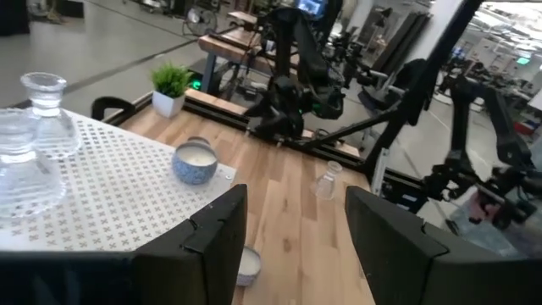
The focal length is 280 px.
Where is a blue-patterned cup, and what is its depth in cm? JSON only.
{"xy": [195, 162], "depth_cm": 37.1}
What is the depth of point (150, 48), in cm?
374.8
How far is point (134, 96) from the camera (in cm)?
257.5
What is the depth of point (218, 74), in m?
2.310
